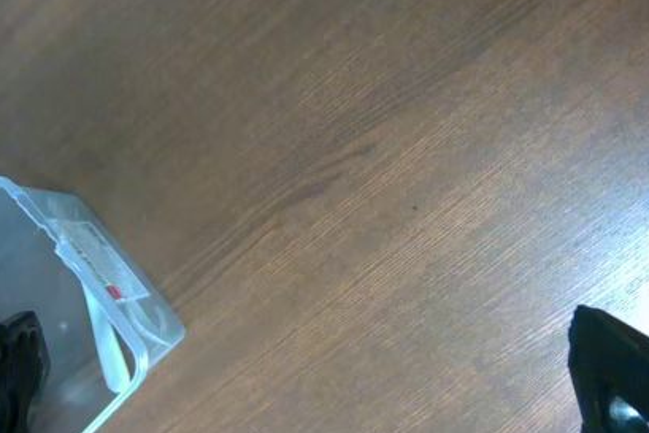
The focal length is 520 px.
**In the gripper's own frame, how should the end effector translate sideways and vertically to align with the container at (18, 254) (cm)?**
The alignment correction needed for the container at (18, 254) in the tool frame is 25.1 cm left and 20.5 cm down.

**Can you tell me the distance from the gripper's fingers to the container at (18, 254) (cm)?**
The fingertips are 44.7 cm from the container at (18, 254).

